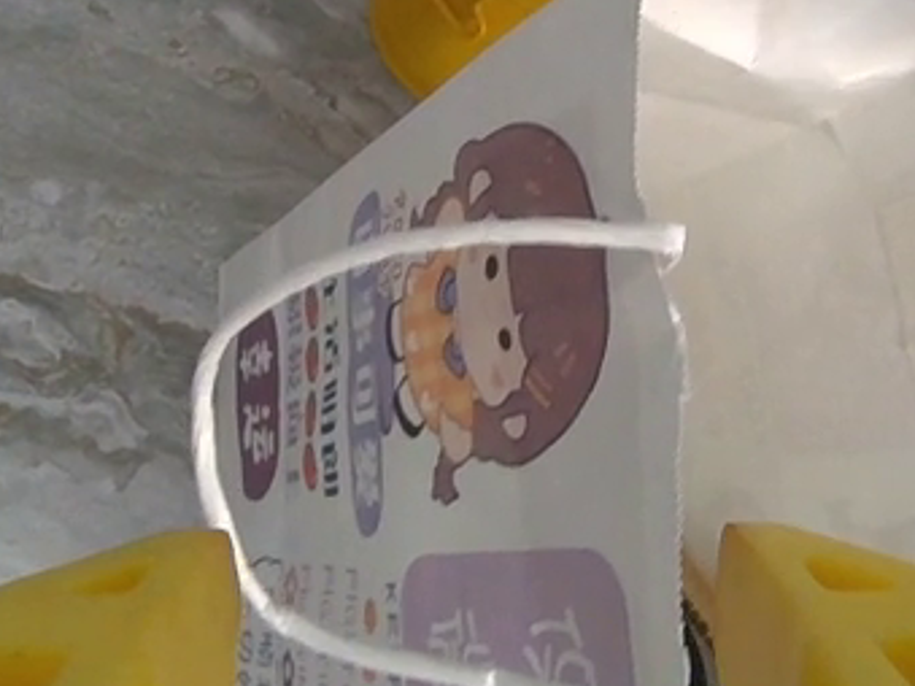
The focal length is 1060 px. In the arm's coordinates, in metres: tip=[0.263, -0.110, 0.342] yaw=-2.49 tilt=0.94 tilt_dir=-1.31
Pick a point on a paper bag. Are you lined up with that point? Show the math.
Paper bag: pixel (449, 436)
Where the gripper would land if it went straight down: (25, 616)
Error right in the picture: about 0.065 m
Error up in the picture: about 0.039 m
Picture right, in the arm's axes = (cos(yaw), sin(yaw)) = (cos(-2.49), sin(-2.49)) = (-0.795, -0.606)
Picture up, in the arm's axes = (-sin(yaw), cos(yaw)) = (0.606, -0.795)
Move = error right * picture right + error up * picture up = 0.065 * (-0.795, -0.606) + 0.039 * (0.606, -0.795) = (-0.028, -0.070) m
Goal = tip + move = (0.263, -0.110) + (-0.028, -0.070) = (0.235, -0.180) m
Distance to move = sqrt((-0.028)^2 + (-0.070)^2) = 0.075 m
Lined up (within 0.02 m)? 0.075 >= 0.02, so no
